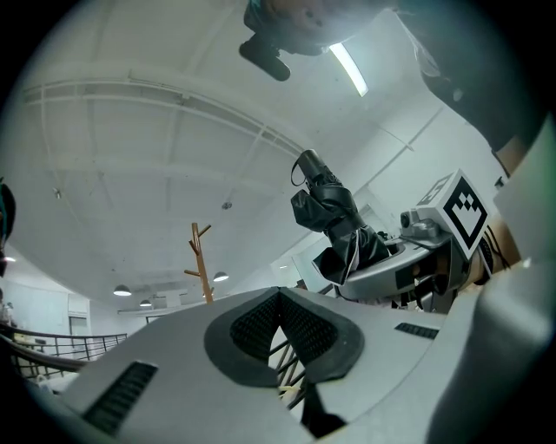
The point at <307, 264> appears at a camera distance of 17.0 feet.
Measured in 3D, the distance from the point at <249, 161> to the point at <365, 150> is 8.3 feet.
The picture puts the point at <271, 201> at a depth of 13.0 feet.
